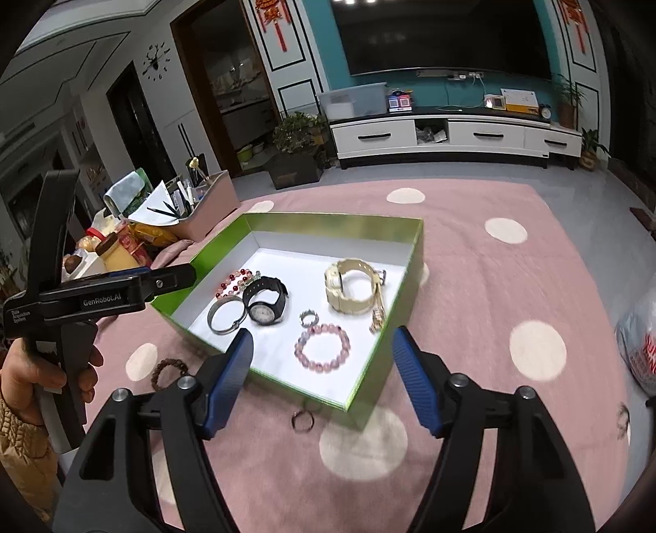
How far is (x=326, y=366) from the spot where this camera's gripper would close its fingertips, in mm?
116

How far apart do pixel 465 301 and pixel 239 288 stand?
0.290 meters

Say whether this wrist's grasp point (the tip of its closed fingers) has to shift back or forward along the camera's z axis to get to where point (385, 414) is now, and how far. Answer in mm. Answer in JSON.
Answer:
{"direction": "forward", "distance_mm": 52}

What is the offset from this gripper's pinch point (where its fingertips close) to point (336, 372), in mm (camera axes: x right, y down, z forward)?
(10, 63, 93)

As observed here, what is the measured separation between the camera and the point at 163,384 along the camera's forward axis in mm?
250

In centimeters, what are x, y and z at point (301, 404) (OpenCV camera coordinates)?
(-2.0, 11.8, 19.1)

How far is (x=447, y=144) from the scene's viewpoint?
1.469 meters

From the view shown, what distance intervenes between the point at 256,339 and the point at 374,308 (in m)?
0.138

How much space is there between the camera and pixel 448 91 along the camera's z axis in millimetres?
1418

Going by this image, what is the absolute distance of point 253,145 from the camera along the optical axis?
321.5 cm

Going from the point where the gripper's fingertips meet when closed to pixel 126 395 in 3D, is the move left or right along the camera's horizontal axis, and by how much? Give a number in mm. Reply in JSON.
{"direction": "left", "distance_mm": 70}

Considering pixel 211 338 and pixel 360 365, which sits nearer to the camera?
pixel 360 365

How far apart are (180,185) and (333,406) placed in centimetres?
58.2

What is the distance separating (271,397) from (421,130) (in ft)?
6.142

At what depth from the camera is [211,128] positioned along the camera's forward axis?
87.90 inches

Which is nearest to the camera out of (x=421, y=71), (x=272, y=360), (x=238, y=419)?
(x=238, y=419)

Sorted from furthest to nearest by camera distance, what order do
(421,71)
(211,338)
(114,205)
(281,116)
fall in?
(281,116) → (421,71) → (114,205) → (211,338)

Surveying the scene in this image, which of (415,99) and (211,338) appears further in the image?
(415,99)

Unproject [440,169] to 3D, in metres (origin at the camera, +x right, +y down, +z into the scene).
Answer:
(0.791, -0.657, 1.502)

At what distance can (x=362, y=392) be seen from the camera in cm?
14.6

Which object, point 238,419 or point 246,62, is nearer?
point 238,419

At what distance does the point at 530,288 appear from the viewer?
22.2cm

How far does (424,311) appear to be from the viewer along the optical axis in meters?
0.251

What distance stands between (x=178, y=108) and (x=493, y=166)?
309.1 centimetres

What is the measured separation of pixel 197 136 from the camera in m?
2.285

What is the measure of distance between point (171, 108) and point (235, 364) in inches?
126.01

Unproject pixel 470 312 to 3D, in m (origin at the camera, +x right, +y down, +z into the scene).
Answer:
(0.154, 0.049, 0.231)
